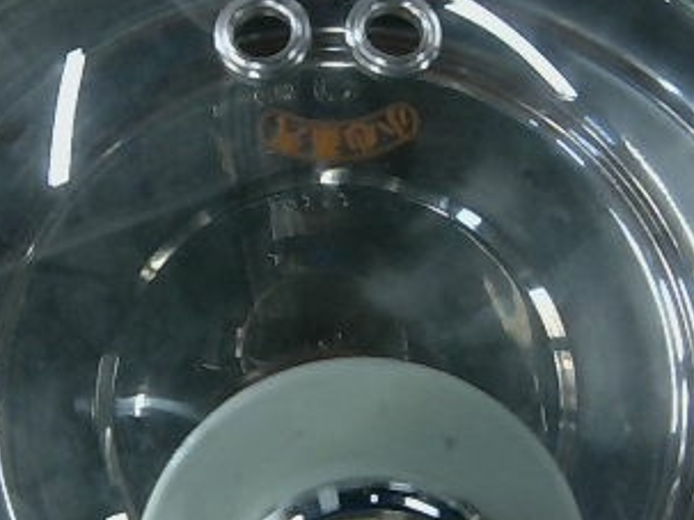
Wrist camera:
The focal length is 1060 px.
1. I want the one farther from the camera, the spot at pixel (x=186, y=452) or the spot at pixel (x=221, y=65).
spot at pixel (x=221, y=65)
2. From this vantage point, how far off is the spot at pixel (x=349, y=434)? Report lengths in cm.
15.8
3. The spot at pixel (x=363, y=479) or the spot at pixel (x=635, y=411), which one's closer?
spot at pixel (x=363, y=479)
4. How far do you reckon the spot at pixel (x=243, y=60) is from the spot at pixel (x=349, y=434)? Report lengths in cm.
9.3
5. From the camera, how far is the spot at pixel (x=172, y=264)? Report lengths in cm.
26.0
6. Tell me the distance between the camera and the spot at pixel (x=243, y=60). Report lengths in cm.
21.8
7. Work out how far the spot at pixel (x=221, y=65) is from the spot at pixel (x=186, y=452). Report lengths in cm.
8.9
